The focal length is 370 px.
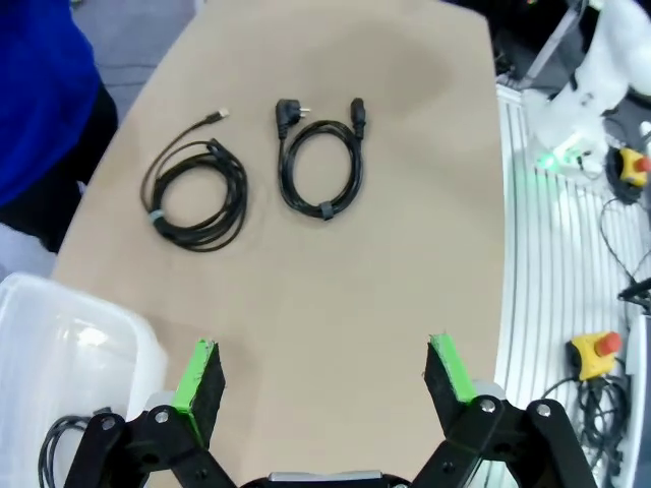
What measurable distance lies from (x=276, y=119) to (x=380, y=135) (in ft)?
0.50

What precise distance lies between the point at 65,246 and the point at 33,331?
5.39 inches

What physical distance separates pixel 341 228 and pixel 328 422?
9.23 inches

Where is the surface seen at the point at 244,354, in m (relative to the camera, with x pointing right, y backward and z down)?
(-0.090, -0.400, 0.116)

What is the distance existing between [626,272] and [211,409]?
2.945 feet

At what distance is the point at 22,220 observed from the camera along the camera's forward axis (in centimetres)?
56.2

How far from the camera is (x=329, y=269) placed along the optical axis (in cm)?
44.2

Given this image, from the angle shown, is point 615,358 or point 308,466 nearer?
point 308,466

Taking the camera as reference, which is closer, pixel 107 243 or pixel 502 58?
pixel 107 243

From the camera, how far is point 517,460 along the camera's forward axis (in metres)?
0.09

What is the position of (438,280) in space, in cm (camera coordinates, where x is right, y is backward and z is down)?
(14.4, -44.7, 3.5)

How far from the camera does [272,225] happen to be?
457 millimetres

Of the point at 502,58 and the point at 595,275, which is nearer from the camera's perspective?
the point at 595,275

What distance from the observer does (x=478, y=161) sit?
0.52 metres

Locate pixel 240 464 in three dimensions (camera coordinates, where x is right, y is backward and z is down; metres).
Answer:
(-0.092, -0.356, 0.235)

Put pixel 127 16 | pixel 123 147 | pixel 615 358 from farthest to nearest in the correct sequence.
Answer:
1. pixel 127 16
2. pixel 615 358
3. pixel 123 147

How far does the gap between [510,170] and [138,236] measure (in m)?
0.70

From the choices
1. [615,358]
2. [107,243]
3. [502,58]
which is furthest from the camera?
[502,58]

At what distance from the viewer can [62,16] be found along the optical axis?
1.353ft

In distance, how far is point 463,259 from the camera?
45.9cm

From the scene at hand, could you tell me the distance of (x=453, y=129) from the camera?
53.4 cm

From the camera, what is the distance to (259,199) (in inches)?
18.41

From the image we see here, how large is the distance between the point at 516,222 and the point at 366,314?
16.47 inches
